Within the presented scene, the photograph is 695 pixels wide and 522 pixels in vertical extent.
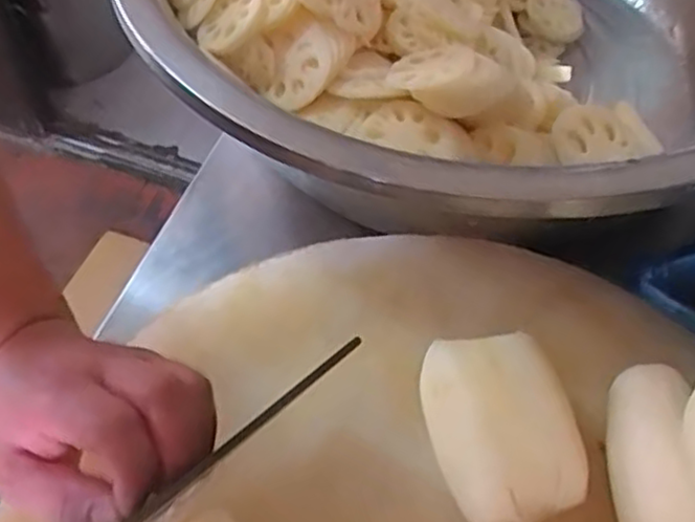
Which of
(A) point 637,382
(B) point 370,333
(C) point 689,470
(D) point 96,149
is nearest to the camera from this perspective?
(C) point 689,470

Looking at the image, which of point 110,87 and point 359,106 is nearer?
point 359,106

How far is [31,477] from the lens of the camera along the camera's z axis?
36.4 cm

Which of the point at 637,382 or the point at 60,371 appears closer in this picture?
the point at 60,371

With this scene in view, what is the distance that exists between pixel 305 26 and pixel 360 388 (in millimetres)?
239

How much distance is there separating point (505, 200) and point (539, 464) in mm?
130

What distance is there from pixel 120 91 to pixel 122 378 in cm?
150.7

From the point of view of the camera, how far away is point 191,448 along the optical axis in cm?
34.3

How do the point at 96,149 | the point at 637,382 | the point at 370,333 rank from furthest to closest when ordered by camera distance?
1. the point at 96,149
2. the point at 370,333
3. the point at 637,382

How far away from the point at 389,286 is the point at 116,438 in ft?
0.676

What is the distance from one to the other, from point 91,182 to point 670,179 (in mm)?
1438

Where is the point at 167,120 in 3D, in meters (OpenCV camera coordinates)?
(-0.413, -0.325, 1.686)

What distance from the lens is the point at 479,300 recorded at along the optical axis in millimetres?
472

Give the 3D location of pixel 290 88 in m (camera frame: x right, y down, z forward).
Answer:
(-0.039, -0.118, 0.497)

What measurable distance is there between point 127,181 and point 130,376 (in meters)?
1.336

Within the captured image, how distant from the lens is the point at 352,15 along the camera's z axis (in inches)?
19.29

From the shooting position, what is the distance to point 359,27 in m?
0.497

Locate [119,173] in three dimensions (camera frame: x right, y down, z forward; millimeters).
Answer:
(-505, -196, 1639)

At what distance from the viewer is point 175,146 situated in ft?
5.515

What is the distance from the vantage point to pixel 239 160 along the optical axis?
0.632 metres

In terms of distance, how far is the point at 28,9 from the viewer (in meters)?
1.614

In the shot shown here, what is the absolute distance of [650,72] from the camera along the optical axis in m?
0.662

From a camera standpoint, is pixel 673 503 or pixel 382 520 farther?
pixel 382 520
